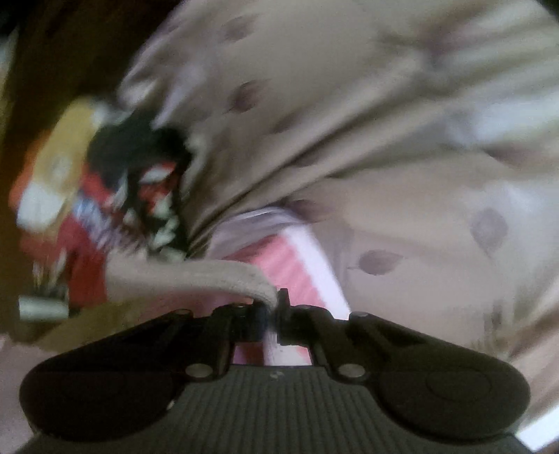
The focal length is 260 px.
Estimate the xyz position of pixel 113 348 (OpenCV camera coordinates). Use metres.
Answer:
(-0.049, 0.034, 0.062)

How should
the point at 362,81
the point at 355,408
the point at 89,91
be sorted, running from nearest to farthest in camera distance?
the point at 355,408 → the point at 362,81 → the point at 89,91

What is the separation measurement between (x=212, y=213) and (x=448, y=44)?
56.9 centimetres

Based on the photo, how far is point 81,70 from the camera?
34.1 centimetres

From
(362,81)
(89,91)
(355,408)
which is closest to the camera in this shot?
(355,408)

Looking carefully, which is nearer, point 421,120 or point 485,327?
point 421,120

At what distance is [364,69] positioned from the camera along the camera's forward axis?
1.106 feet

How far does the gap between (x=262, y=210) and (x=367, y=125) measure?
238mm

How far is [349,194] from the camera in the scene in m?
0.453

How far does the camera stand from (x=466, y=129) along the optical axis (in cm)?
33.6

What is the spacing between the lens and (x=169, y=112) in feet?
1.754

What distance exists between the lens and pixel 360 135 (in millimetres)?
394

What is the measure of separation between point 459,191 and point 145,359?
50.4 cm

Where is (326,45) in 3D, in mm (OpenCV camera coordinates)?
(89, -348, 381)

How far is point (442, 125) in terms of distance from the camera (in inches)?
13.75

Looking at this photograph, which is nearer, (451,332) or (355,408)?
(355,408)

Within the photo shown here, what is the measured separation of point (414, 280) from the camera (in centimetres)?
50.2

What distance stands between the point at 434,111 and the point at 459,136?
62 millimetres

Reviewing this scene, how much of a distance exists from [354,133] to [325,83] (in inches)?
4.15

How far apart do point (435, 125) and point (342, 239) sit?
0.947 ft

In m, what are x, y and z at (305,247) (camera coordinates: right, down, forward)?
(0.054, 0.023, 0.496)

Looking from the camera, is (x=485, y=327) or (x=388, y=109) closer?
(x=388, y=109)

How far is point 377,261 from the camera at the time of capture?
52.1cm
